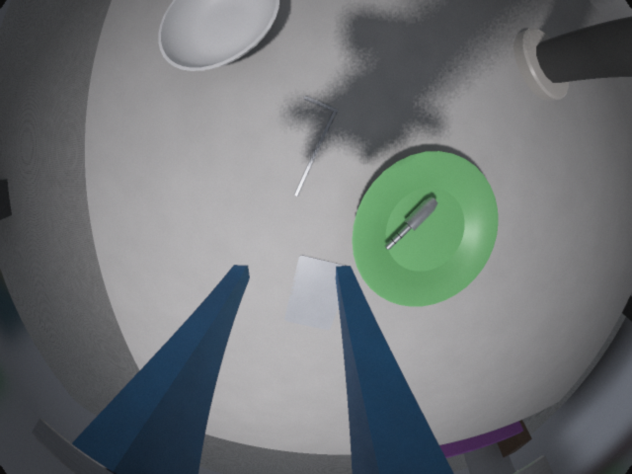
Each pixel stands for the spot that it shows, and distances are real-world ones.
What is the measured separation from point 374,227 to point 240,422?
0.46 meters

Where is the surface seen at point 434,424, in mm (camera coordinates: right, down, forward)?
(252, 400, 365)

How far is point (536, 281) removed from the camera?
24.1 centimetres

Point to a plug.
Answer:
[414,220]

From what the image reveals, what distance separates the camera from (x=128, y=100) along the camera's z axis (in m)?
0.18

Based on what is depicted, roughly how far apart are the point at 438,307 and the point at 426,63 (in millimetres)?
263

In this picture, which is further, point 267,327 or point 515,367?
point 515,367

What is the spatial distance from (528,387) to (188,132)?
809 millimetres

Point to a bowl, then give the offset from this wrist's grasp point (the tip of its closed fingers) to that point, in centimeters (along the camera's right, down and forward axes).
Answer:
[213,31], offset (-8.7, -21.1, 5.6)

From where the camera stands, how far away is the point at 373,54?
0.554 ft

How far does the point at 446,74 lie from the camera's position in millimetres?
169

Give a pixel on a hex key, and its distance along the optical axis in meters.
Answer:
(319, 142), 0.196 meters

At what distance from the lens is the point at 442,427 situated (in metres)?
0.38

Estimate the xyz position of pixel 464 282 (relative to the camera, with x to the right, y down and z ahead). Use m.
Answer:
(0.158, 0.049, 0.222)

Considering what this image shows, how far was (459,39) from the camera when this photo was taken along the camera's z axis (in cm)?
15.3

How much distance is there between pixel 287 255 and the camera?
0.24 meters

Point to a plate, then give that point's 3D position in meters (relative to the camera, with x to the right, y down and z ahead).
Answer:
(437,241), at (0.122, 0.004, 0.222)

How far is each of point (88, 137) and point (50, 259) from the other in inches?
77.02

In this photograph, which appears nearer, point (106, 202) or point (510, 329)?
point (106, 202)

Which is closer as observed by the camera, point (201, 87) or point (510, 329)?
point (201, 87)

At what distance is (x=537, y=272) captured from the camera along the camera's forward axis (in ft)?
0.77
